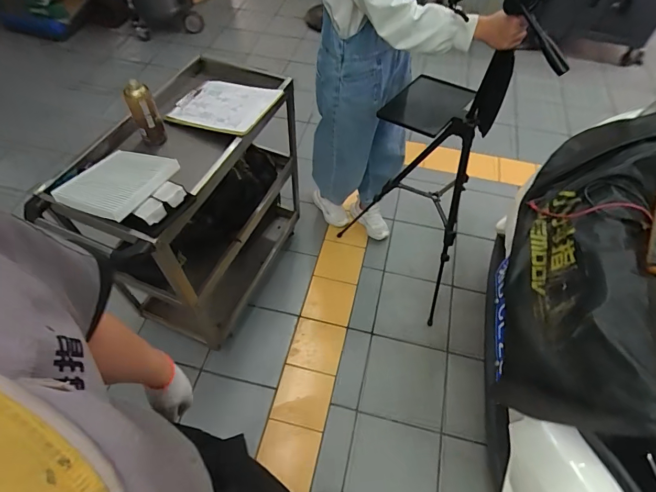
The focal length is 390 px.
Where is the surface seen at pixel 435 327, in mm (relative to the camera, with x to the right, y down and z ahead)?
(448, 339, 1620)

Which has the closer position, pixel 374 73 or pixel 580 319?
pixel 580 319

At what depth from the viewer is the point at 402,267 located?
1.77 m

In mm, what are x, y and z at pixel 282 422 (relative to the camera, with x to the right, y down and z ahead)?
(-168, 646, 1426)

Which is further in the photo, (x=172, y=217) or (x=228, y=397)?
(x=228, y=397)

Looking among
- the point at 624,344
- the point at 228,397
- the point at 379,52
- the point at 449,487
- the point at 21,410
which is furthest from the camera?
the point at 228,397

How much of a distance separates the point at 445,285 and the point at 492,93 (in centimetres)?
86.8

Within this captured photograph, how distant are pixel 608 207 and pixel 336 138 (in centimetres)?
86.4

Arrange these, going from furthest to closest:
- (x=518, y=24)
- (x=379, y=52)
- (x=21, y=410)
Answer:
(x=379, y=52)
(x=518, y=24)
(x=21, y=410)

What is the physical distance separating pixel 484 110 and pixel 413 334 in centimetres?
91.6

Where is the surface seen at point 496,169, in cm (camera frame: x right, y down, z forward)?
(98.3, -44.8, 227.4)

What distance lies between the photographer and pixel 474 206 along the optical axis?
6.696ft

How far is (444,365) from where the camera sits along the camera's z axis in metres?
1.55

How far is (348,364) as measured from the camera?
5.075ft

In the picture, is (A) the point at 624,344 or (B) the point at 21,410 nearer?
(B) the point at 21,410

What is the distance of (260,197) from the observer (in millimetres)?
1414

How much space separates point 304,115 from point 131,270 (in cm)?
147.8

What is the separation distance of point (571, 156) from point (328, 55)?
0.83 m

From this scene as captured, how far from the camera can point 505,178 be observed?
90.63 inches

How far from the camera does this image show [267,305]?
1.70 meters

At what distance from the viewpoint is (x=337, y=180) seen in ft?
5.60

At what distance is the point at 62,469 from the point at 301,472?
1.31m

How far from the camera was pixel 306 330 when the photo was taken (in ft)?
5.35
